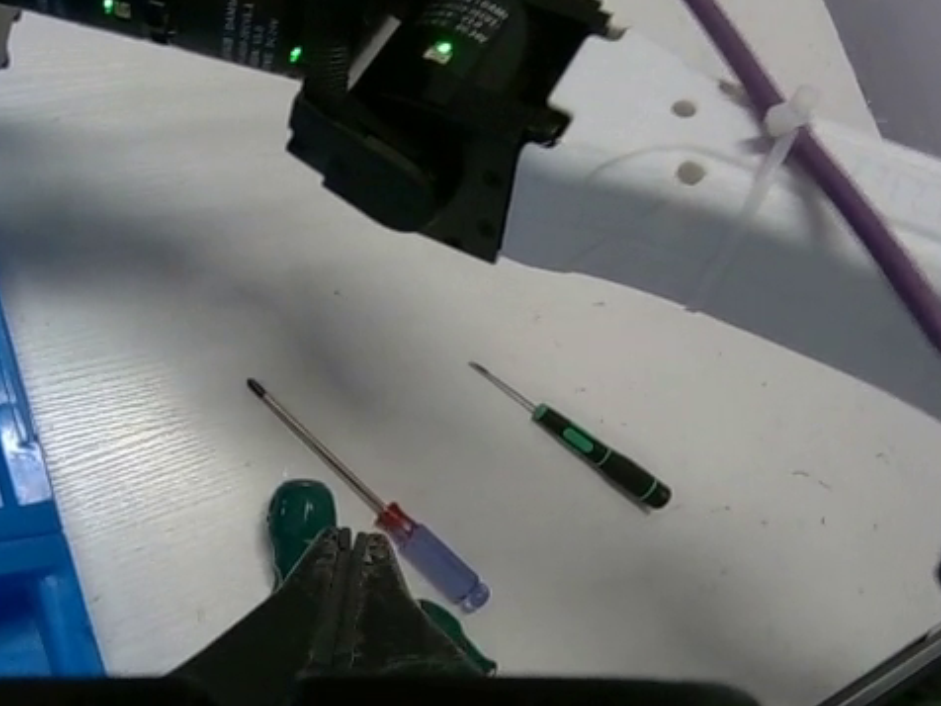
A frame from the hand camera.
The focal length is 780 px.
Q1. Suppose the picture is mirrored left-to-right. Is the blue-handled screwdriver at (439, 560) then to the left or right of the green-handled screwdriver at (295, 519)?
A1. Left

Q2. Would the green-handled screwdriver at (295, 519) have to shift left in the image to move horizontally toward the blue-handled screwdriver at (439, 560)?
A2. No

